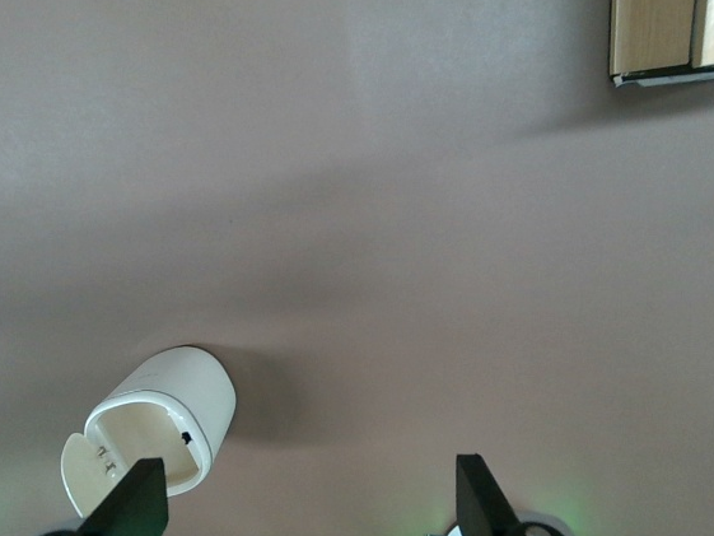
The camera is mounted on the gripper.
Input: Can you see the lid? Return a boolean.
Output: true
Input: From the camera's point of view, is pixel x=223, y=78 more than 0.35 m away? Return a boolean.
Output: true
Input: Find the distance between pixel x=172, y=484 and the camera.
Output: approx. 0.543 m
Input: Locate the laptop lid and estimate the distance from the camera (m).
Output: No laptop lid in view, so I can't say.
